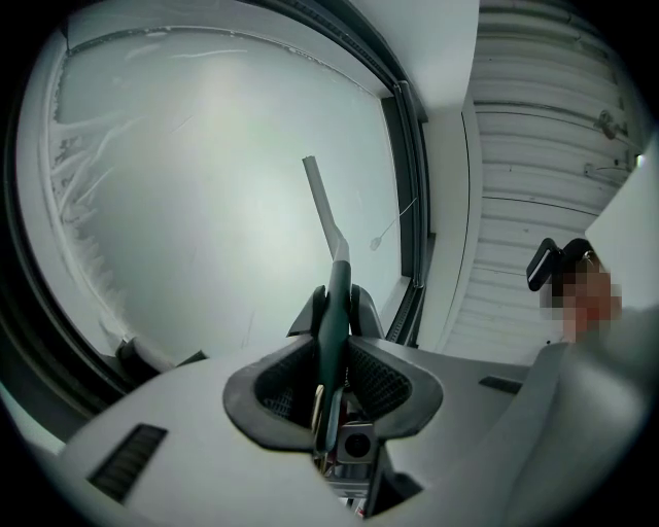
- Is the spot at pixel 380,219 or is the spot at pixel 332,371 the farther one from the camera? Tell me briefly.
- I think the spot at pixel 380,219.
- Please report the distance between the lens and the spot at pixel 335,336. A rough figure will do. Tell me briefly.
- Its depth is about 10 cm.
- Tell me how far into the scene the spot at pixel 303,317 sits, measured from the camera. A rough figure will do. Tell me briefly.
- I'd estimate 10 cm.
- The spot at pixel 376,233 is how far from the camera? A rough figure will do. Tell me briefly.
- 59 cm from the camera.
